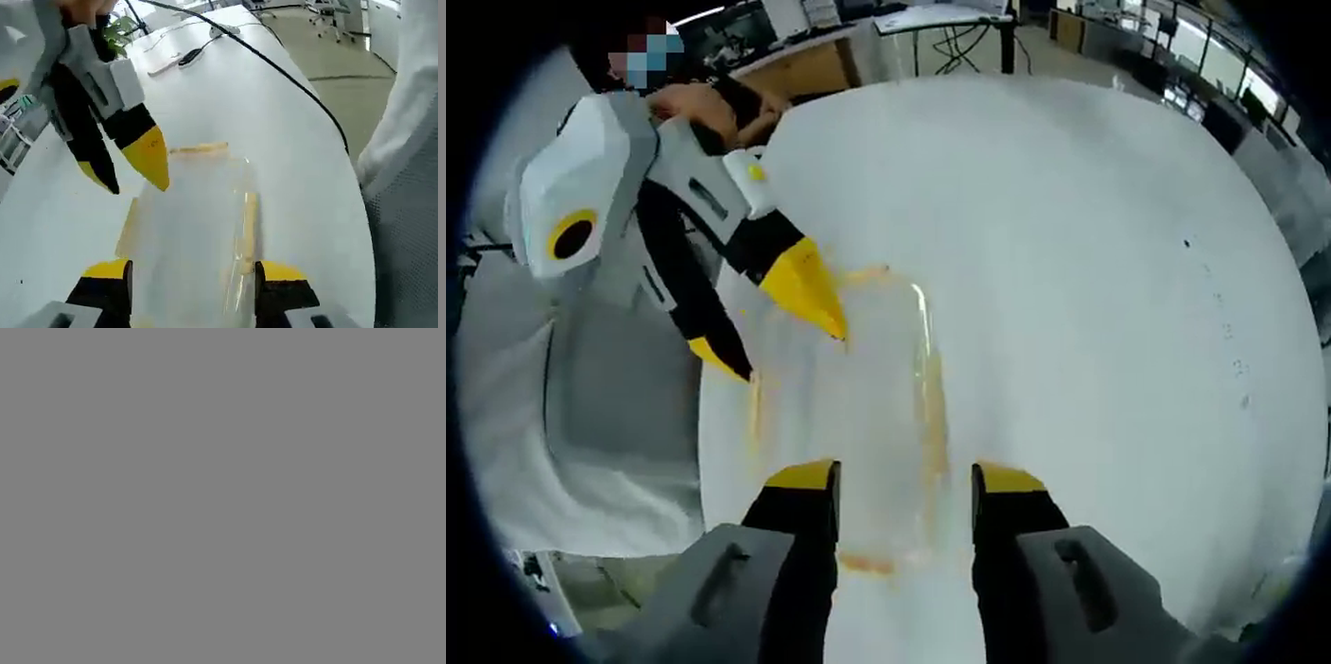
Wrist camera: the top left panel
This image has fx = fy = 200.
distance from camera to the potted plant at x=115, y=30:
45.8 cm.
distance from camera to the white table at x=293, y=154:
25.9 cm.
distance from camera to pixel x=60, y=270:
22.7 cm.
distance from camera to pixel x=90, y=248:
24.5 cm.
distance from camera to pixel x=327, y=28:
253.8 cm.
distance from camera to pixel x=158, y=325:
16.0 cm.
